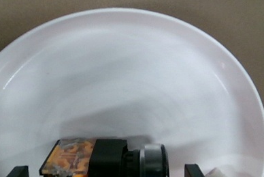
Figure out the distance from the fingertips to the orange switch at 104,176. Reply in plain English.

Distance from the claw tips to the orange switch at 104,176 is estimated at 2.5cm.

